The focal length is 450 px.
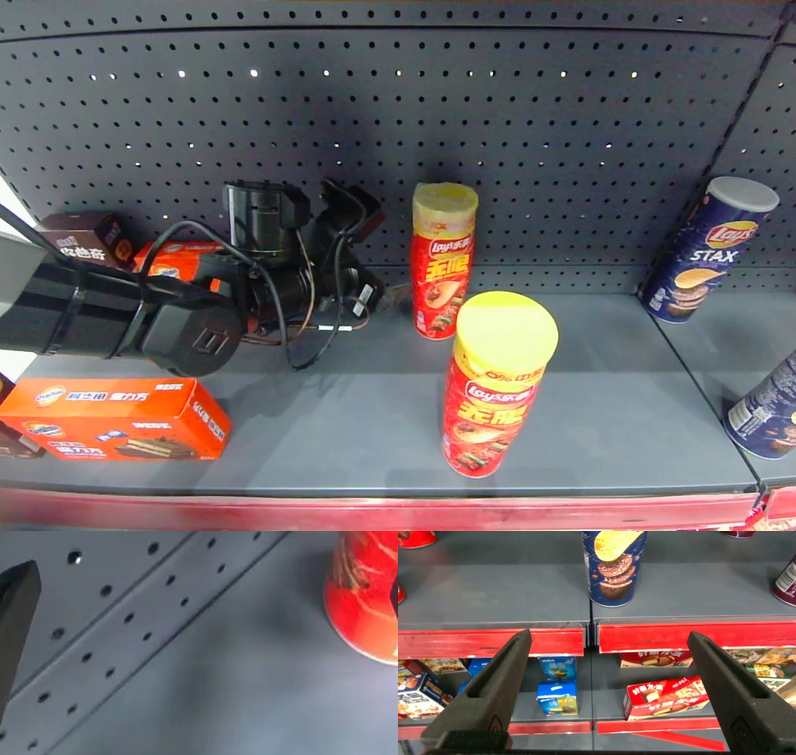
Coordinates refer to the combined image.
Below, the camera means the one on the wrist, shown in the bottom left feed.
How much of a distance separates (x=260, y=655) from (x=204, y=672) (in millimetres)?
29

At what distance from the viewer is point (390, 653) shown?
201 mm

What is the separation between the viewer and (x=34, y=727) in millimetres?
208

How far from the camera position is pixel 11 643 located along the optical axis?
10.7cm

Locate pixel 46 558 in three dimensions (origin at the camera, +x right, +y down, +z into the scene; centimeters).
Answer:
(-5.1, -2.8, 14.5)

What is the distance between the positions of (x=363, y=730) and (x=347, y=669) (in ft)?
0.091

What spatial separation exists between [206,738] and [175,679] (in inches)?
1.26

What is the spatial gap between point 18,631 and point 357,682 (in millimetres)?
155

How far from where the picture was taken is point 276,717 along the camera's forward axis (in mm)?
213

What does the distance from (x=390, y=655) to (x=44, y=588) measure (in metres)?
0.148

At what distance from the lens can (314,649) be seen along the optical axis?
219mm

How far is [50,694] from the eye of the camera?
7.79 inches

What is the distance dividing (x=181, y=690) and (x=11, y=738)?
0.267 feet

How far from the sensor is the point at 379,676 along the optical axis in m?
0.210

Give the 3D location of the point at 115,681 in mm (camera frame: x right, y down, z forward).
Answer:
(-42, 19, 226)

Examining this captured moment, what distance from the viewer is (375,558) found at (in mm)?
165

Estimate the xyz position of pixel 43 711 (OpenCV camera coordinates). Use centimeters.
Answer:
(-7.0, 3.1, 20.3)

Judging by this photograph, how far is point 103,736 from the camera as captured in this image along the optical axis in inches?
8.94
